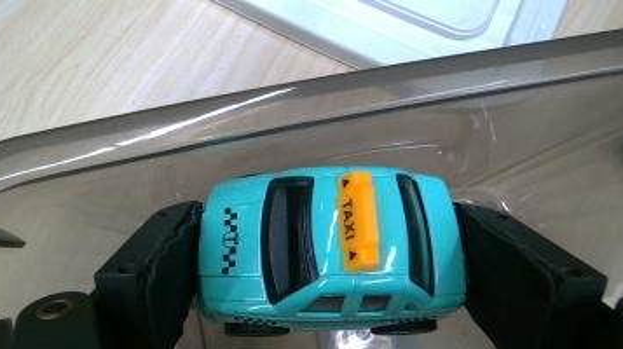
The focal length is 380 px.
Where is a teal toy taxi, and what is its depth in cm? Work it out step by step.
Pixel: (332, 245)
Edge pixels: (199, 250), (461, 250)
Size in the image = 461 - 199 = 262 px
Actual size: about 6.1 cm
Distance = focal length * actual size / size in the image = 380 * 6.1 / 262 = 8.8 cm
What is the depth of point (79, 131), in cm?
8.0
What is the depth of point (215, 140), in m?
0.08
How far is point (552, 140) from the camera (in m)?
0.22
